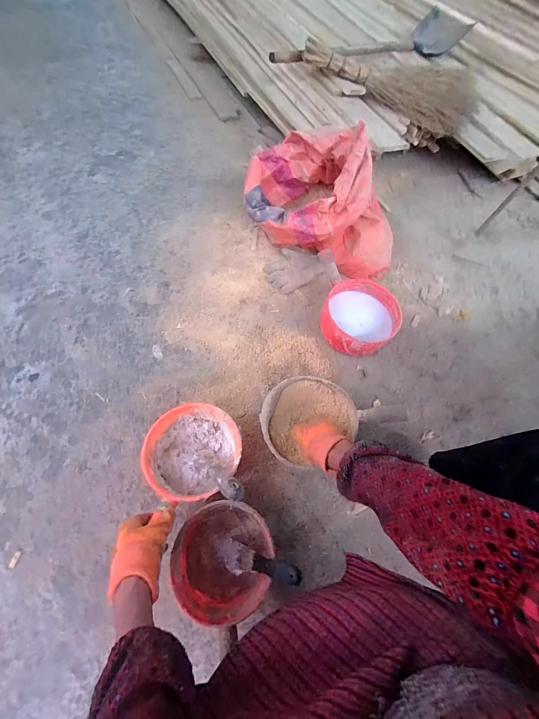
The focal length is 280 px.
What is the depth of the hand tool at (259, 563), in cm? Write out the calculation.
Opposite edges: (219, 549), (300, 584)
Real span parallel to the image plane ≈ 15.9 cm
Apparent span = √((300 − 219)² + (584 − 549)²) = 88 px
Depth = focal length × real span / apparent span = 280 × 15.9 / 88 = 50.6 cm
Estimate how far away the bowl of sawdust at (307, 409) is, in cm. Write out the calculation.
Opposite edges: (259, 420), (359, 420)
Real span parallel to the image plane ≈ 22.9 cm
Apparent span = 359 − 259 = 100 px
Depth = focal length × real span / apparent span = 280 × 22.9 / 100 = 64.1 cm
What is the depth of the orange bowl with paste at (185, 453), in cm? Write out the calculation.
Opposite edges: (140, 453), (241, 453)
Real span parallel to the image plane ≈ 21.8 cm
Apparent span = 241 − 140 = 101 px
Depth = focal length × real span / apparent span = 280 × 21.8 / 101 = 60.4 cm
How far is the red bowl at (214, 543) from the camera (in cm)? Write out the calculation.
Opposite edges: (222, 499), (222, 627)
Real span parallel to the image plane ≈ 24.1 cm
Apparent span = 627 − 499 = 128 px
Depth = focal length × real span / apparent span = 280 × 24.1 / 128 = 52.7 cm
